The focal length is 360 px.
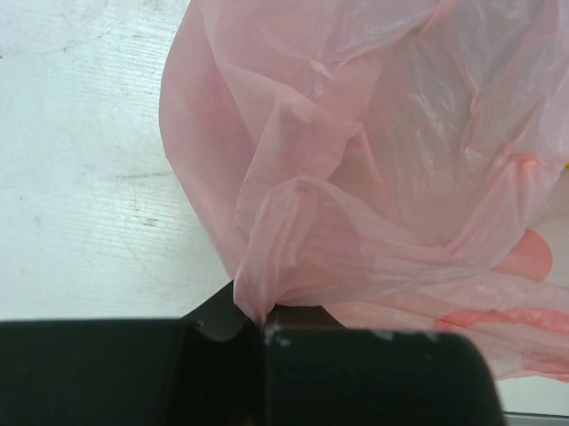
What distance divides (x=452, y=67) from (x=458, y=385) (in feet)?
0.733

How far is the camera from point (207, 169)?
0.691 ft

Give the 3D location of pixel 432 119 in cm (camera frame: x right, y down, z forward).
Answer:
(8.9, -5.6, 21.5)

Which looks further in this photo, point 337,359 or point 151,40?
point 151,40

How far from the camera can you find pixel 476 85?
21.4cm

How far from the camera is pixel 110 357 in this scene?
32 mm

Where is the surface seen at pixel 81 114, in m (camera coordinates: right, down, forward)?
(-0.132, -0.064, 0.232)

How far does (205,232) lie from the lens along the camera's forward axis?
0.853 feet

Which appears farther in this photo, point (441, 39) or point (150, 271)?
point (150, 271)

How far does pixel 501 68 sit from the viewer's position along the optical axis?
215 mm

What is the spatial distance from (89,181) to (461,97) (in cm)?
24.5

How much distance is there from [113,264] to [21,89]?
0.126m

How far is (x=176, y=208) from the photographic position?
25.4cm

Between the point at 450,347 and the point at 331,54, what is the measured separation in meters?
0.196

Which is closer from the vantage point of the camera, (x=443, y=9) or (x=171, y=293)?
(x=443, y=9)

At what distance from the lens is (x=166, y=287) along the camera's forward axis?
0.267 m

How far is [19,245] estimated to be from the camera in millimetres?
246
